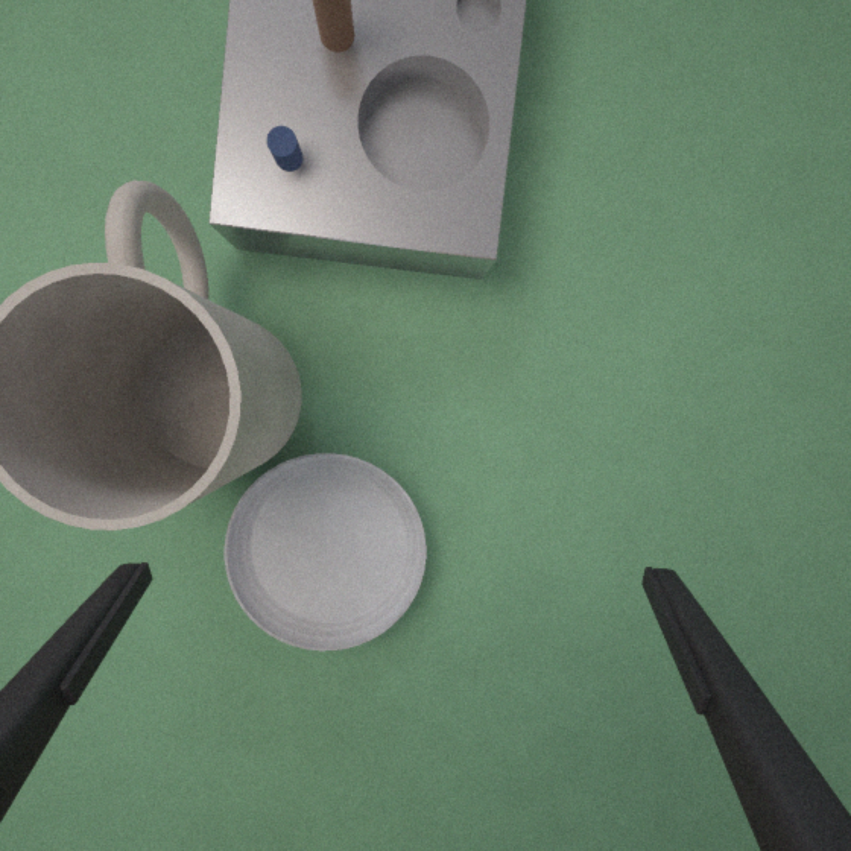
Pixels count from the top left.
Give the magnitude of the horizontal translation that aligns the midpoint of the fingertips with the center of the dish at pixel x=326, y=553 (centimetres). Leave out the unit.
4.5

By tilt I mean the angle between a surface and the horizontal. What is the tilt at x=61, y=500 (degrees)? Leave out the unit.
90

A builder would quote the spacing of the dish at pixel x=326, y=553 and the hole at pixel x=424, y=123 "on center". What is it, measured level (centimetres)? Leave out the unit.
18.3

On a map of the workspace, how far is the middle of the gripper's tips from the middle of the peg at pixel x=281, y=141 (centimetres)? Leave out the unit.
13.8

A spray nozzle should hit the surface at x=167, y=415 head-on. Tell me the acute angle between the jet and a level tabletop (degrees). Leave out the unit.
90

